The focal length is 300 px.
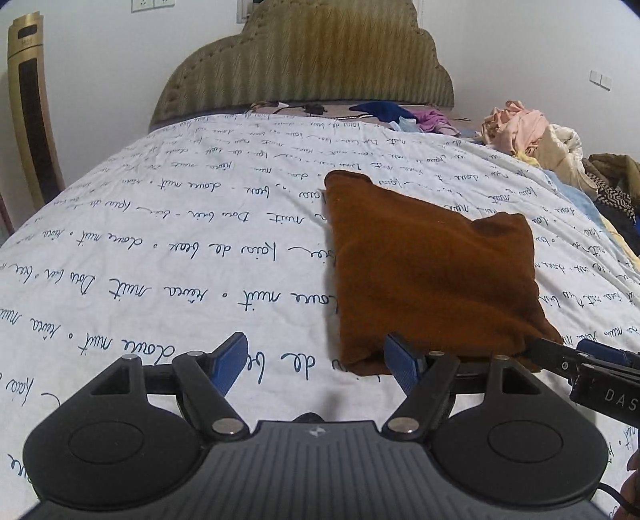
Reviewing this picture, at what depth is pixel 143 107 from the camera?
0.927 meters

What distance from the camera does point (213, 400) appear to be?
2.74 inches

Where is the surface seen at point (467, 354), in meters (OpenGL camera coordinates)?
(0.105, -0.060, -0.184)

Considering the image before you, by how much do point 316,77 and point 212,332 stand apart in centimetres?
142.1

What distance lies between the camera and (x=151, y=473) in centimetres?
4.0

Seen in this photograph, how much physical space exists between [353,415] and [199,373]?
122mm

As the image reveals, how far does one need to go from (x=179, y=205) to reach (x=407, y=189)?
0.338 meters

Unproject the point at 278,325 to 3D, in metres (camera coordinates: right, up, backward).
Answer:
(-0.028, -0.044, -0.227)

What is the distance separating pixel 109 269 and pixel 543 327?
403 millimetres

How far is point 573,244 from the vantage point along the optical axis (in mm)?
367

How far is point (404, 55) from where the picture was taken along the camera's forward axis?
1450mm

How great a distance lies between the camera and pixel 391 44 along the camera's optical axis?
1352 millimetres

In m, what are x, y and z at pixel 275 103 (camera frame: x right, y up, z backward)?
(-0.178, 0.742, -1.207)

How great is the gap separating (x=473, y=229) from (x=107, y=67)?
1.267 meters

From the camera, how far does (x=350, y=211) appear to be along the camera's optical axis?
1.010 ft

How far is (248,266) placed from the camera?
277 millimetres

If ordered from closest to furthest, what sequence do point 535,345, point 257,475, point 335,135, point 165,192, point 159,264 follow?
point 257,475, point 535,345, point 159,264, point 165,192, point 335,135

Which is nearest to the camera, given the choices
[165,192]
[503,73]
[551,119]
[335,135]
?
[165,192]

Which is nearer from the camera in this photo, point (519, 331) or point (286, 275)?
point (519, 331)

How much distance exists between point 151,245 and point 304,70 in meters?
1.284

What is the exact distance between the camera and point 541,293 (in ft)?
0.925

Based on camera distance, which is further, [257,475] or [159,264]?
[159,264]

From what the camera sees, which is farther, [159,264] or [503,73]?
[503,73]
